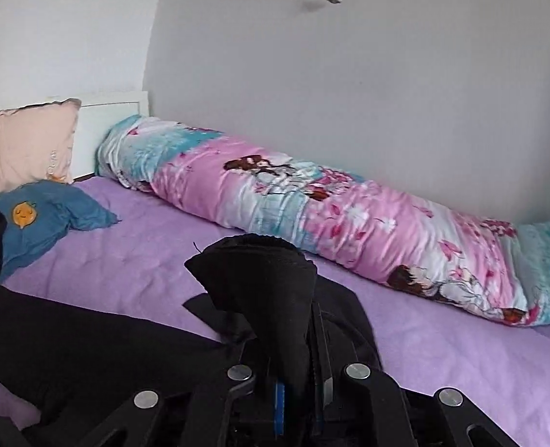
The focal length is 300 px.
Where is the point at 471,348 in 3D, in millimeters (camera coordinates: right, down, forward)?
(484, 305, 579)

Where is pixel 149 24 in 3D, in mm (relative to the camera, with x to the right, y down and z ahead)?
(-703, -1086, 1272)

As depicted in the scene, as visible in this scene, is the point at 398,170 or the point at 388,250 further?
the point at 398,170

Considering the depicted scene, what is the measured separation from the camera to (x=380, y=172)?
1082mm

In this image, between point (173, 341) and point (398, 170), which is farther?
point (398, 170)

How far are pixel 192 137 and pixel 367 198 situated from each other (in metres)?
0.67

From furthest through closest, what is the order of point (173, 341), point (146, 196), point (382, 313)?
1. point (146, 196)
2. point (382, 313)
3. point (173, 341)

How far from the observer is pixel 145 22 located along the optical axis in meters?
1.25

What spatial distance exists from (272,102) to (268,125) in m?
0.10

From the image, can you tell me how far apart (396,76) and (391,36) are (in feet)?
0.52

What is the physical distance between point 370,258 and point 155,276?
0.55 meters

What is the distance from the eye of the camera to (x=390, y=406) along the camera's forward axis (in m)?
0.06

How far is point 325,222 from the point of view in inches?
31.62

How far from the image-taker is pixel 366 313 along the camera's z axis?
691 millimetres

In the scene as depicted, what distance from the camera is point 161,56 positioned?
1315 mm

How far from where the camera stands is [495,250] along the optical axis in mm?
772

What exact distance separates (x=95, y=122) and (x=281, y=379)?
4.666ft

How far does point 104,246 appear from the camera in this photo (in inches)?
29.70

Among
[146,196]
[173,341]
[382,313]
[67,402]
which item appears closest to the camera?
[67,402]

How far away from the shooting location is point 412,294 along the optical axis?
75.5 centimetres

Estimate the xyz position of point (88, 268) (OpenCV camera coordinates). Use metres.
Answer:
(-0.497, 0.108, 0.681)

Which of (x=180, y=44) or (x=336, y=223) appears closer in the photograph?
(x=336, y=223)

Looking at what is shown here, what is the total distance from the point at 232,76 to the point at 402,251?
100.3 cm
